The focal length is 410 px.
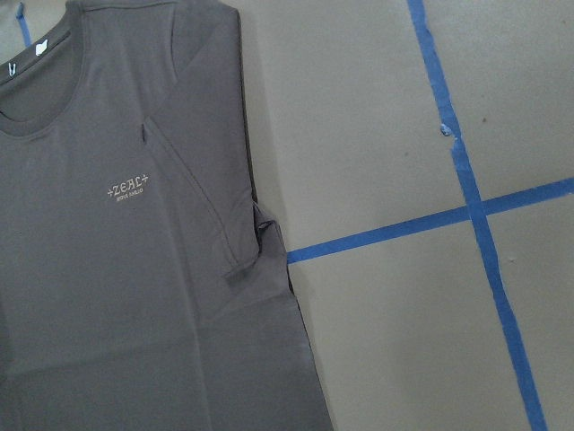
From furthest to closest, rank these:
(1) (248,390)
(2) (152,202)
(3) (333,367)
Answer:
(2) (152,202)
(1) (248,390)
(3) (333,367)

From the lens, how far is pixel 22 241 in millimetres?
471

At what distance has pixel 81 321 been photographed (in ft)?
1.427

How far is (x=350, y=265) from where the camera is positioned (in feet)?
1.051

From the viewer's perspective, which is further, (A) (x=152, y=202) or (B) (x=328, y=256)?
(A) (x=152, y=202)

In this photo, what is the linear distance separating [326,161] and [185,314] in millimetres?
191

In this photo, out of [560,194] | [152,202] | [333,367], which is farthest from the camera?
[152,202]

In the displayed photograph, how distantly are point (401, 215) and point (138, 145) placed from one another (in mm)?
257

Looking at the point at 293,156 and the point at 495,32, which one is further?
the point at 293,156

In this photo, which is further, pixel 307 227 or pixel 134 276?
pixel 134 276

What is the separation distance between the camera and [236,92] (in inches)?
14.09

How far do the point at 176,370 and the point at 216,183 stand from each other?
0.585 ft

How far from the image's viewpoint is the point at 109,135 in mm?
416

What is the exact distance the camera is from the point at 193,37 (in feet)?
1.230

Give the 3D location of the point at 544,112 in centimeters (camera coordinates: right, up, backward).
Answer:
(16.7, 6.6, -26.8)

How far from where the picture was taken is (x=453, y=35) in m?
0.289

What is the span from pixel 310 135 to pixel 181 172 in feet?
0.423

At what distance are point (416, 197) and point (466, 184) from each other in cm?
3.5

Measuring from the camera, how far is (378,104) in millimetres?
310

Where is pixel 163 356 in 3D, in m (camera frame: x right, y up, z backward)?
(-0.117, -0.135, -0.392)

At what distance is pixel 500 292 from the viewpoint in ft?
0.917

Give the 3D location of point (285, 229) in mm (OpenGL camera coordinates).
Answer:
(-2, -13, -343)

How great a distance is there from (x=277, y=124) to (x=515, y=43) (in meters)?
0.178
